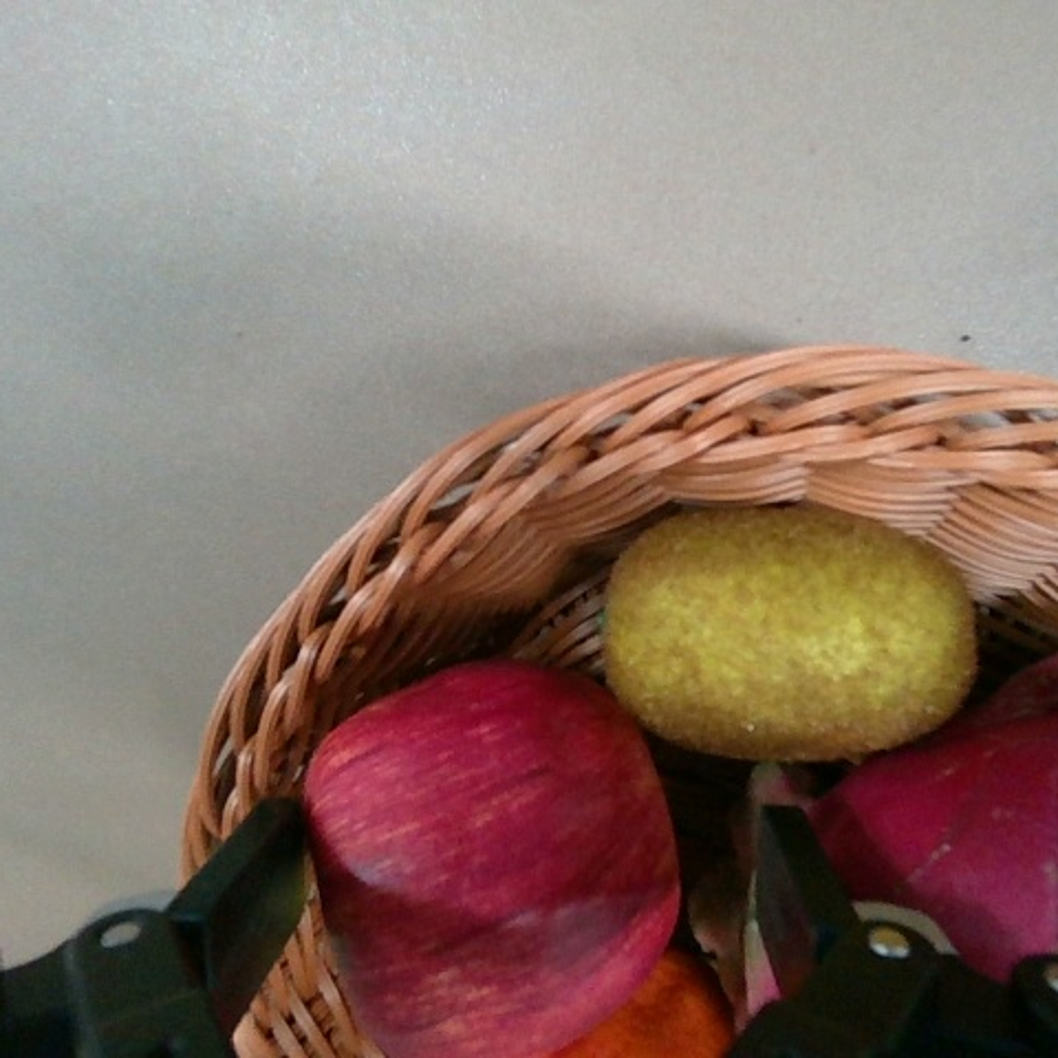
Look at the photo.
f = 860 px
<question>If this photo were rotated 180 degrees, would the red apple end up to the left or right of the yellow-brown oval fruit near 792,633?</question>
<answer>right</answer>
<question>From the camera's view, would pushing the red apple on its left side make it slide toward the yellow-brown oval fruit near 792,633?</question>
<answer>yes</answer>
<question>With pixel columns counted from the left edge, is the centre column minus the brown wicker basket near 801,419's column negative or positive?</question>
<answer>negative</answer>
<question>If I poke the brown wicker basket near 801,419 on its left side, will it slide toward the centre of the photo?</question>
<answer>no</answer>
